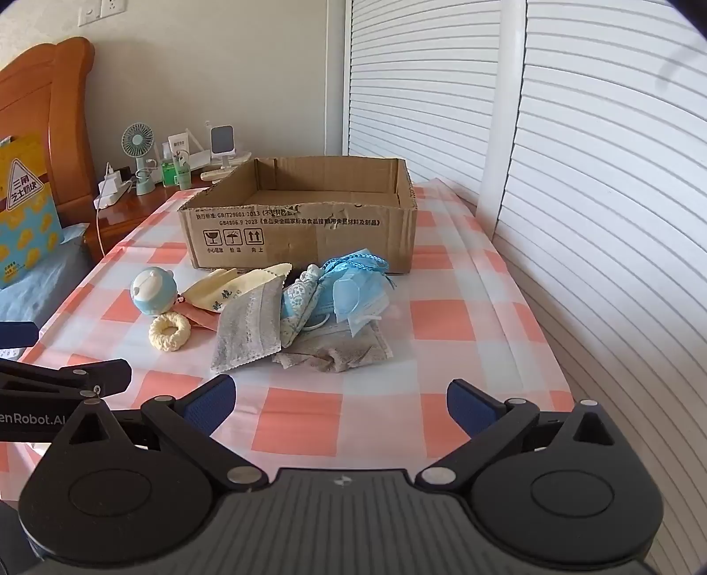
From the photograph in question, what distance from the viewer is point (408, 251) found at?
0.33 m

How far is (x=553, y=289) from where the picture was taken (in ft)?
1.28

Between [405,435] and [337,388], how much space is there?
0.206ft

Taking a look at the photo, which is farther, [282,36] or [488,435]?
[282,36]

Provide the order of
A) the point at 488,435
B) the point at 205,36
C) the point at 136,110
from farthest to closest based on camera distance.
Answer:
the point at 136,110
the point at 205,36
the point at 488,435

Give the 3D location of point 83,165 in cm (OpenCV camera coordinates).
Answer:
(-73.8, -39.4, 66.4)

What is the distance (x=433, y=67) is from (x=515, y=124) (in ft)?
0.97

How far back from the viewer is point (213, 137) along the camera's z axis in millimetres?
772

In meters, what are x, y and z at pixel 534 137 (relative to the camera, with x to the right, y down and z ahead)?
(0.262, -0.224, 0.349)

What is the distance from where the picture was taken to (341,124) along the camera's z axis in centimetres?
106.0

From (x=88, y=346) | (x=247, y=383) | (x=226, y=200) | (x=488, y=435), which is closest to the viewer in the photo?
(x=488, y=435)

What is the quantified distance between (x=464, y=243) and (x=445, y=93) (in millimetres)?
362

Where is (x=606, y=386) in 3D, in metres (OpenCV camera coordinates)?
(0.341, 0.106, 0.312)

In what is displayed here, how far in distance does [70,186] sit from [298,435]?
98.8 cm

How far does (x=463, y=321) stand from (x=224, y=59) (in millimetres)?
1078

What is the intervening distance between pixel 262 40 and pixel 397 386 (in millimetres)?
1127

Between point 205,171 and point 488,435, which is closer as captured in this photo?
point 488,435

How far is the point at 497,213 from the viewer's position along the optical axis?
0.46m

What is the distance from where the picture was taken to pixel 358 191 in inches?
21.13

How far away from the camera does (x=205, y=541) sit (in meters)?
0.04

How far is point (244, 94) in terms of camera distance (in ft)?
2.97

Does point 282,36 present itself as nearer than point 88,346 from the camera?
No

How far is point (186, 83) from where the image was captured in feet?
2.65
